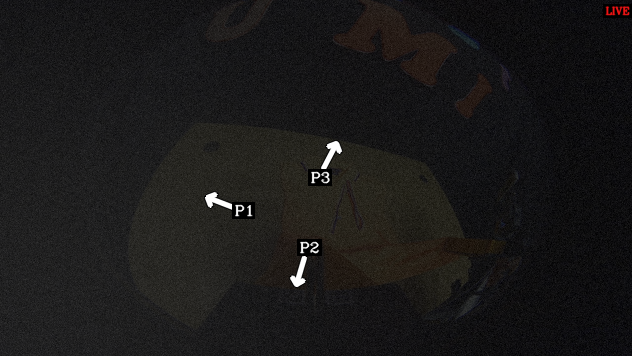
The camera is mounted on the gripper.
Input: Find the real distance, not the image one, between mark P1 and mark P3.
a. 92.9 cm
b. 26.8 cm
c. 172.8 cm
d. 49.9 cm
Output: d
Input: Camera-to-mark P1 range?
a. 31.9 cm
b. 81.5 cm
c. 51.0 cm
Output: a
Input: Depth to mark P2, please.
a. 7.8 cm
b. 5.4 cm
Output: a
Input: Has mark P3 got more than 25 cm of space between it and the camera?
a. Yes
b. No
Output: a
